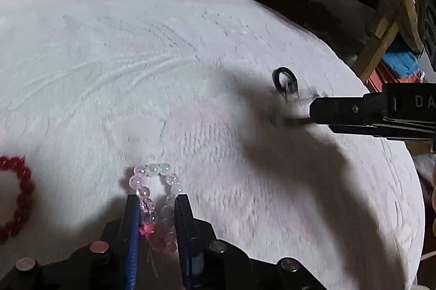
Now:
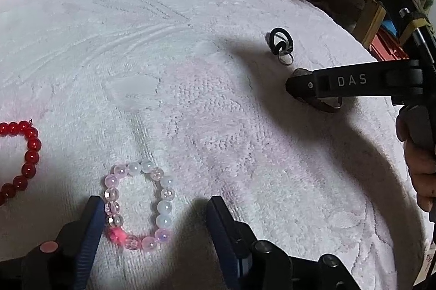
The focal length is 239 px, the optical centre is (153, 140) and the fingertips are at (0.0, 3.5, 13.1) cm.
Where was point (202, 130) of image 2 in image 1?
[206, 184]
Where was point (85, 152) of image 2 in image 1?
[83, 200]
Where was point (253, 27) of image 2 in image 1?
[260, 62]
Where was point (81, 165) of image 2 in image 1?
[79, 214]
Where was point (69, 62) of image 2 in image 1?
[67, 90]
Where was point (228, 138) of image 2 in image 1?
[232, 193]
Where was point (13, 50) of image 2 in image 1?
[8, 65]
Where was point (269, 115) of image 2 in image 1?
[273, 168]
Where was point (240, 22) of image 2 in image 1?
[248, 56]
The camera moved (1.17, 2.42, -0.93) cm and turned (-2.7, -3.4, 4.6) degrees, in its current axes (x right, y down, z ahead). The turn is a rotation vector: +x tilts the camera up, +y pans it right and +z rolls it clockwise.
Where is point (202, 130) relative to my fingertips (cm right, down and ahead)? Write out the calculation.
Match in image 1: (206, 184)
Lens distortion: small
Without the rotation = (206, 184) rotated by (2.7, 3.4, -4.6) degrees = (224, 168)
Disparity in y = 168 - 130 = 38 px
Pixels from centre = 168 - 140 = 28 px
Depth = (focal length * move down - pixels from centre * move ahead) / disparity = (239 * 2.42 - 28 * (-0.93)) / 38 = (578.38 - (-26.04)) / 38 = 604.42 / 38 = 15.9 cm
Right of the camera = (x - centre x) * depth / focal length = (202 - 153) * 15.9 / 239 = 3.3 cm
Down from the camera = (y - centre y) * depth / focal length = (130 - 140) * 15.9 / 239 = -0.7 cm
Offset = (right, down, depth) - fingertips = (3.3, -0.7, 15.9) - (0.0, 3.5, 13.1) = (3.3, -4.2, 2.8) cm
Between the fingers? no
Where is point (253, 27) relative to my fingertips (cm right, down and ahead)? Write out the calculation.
Match in image 1: (260, 62)
Lens distortion: too large to triangulate
Depth by eye: about 25.2 cm
Right of the camera: about 12.3 cm
Down from the camera: about -14.0 cm
Offset = (right, down, depth) - fingertips = (12.3, -14.0, 25.2) - (0.0, 3.5, 13.1) = (12.3, -17.5, 12.1) cm
Between the fingers? no
